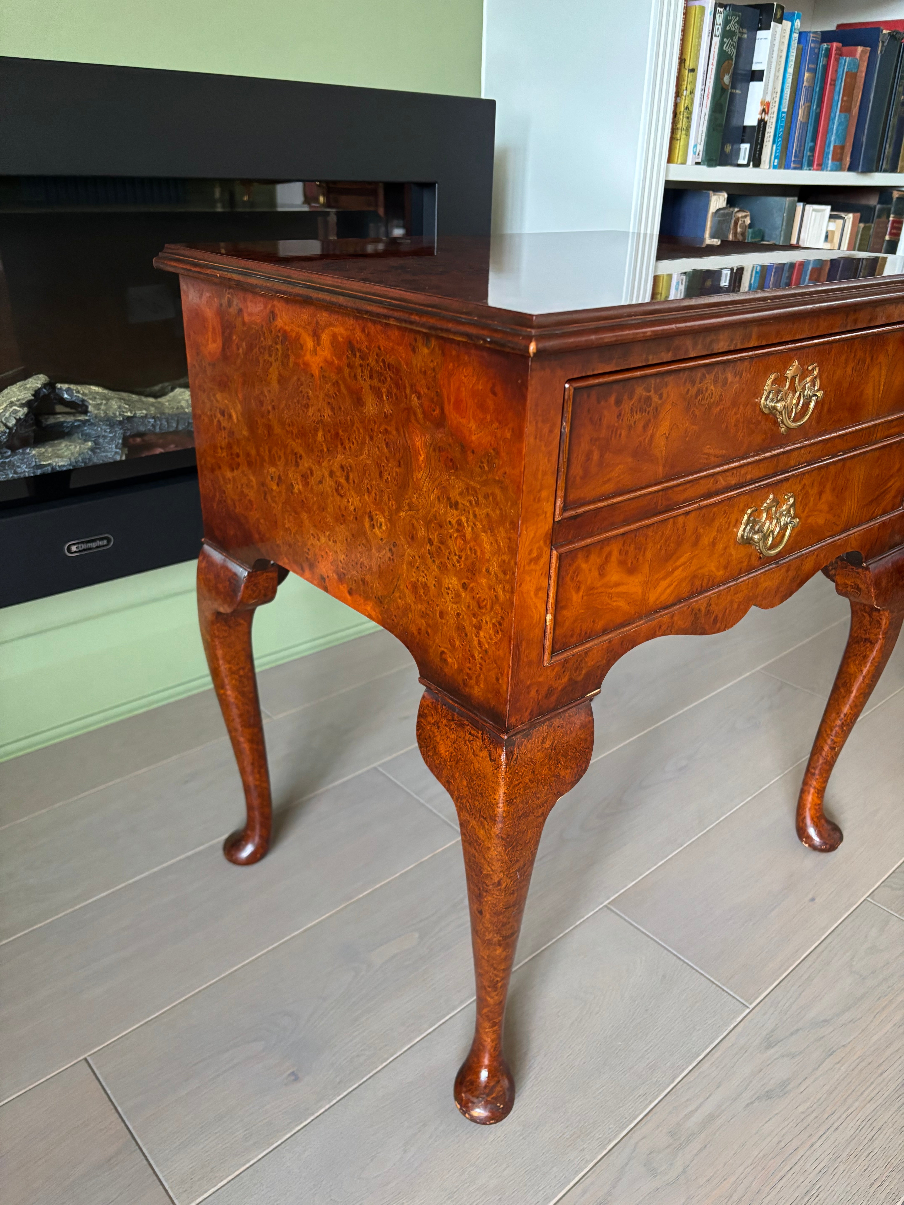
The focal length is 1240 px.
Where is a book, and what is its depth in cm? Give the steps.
Pixel: (781, 87)
Endpoints: (768, 166), (793, 12)
Apparent span = √((793 − 768)² + (166 − 12)²) = 156 px
True span ≈ 23.7 cm
Depth = focal length × true span / apparent span = 1240 × 23.7 / 156 = 188.4 cm
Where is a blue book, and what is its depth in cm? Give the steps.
Pixel: (786, 86)
Endpoints: (775, 166), (796, 12)
Apparent span = √((796 − 775)² + (166 − 12)²) = 155 px
True span ≈ 23.7 cm
Depth = focal length × true span / apparent span = 1240 × 23.7 / 155 = 189.6 cm
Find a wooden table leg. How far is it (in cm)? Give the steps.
Pixel: (497, 857)
Endpoints: (482, 1121), (504, 738)
Apparent span = √((504 − 482)² + (1121 − 738)²) = 384 px
True span ≈ 33.5 cm
Depth = focal length × true span / apparent span = 1240 × 33.5 / 384 = 108.2 cm
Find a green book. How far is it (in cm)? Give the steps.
Pixel: (721, 84)
Endpoints: (709, 166), (733, 5)
Apparent span = √((733 − 709)² + (166 − 5)²) = 163 px
True span ≈ 23.5 cm
Depth = focal length × true span / apparent span = 1240 × 23.5 / 163 = 178.8 cm
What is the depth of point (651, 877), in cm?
143.0
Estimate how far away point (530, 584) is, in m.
1.00
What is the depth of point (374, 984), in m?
1.30
